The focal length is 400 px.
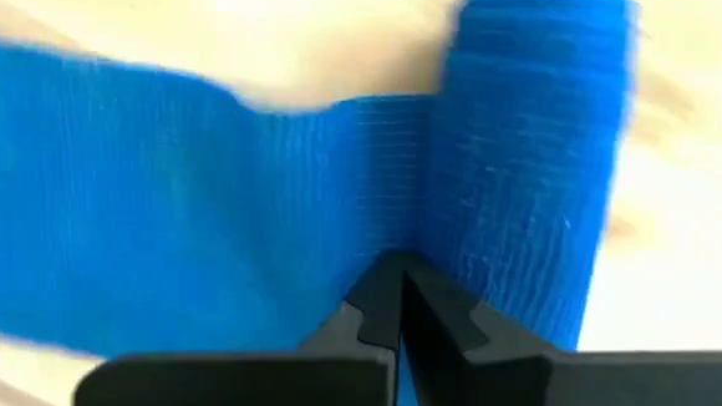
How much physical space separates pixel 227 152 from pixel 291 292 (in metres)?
0.044

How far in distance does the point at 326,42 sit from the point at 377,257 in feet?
0.176

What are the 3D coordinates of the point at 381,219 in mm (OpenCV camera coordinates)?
(6, 5, 109)

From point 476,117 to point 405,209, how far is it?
0.031 m

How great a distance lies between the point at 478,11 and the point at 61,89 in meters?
0.107

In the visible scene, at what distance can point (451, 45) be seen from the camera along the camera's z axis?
0.091m

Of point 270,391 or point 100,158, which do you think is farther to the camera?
point 100,158

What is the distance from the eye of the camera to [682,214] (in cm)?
10.1

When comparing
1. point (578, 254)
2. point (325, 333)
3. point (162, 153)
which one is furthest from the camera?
point (162, 153)

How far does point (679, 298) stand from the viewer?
10.9 cm

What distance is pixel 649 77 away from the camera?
3.60 inches

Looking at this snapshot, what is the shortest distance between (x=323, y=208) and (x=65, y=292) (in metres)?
0.090

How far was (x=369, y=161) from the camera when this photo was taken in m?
0.105

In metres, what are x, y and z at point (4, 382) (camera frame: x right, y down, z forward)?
(-0.130, 0.065, 0.147)

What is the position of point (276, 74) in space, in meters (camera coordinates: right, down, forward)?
(-0.021, -0.032, 0.100)

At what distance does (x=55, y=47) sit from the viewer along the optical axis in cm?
10.4

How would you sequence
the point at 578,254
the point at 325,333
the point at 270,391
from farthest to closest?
the point at 578,254 > the point at 325,333 > the point at 270,391

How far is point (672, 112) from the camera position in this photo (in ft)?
0.306

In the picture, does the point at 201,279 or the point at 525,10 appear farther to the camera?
the point at 201,279

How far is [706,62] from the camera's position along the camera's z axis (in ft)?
0.293

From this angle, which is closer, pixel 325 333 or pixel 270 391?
pixel 270 391

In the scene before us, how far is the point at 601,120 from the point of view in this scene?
0.265 feet

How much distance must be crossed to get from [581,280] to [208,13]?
108 millimetres
